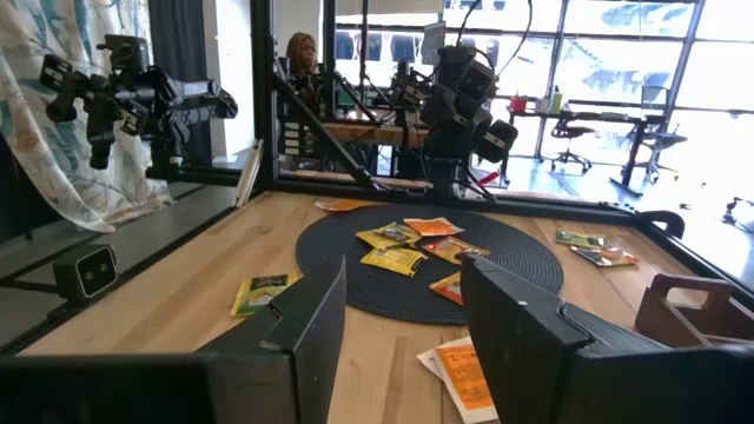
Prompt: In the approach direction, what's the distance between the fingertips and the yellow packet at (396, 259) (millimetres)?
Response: About 371 millimeters

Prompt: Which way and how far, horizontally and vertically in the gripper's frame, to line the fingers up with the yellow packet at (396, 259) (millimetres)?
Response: 18 millimeters to the right / 193 millimeters down

